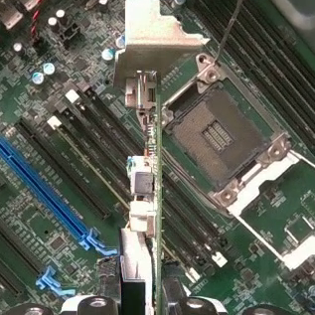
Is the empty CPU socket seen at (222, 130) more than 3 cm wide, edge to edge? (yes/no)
yes
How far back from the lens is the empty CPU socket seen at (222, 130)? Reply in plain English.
In this image, the depth of the empty CPU socket seen at (222, 130) is roughly 27.5 cm.
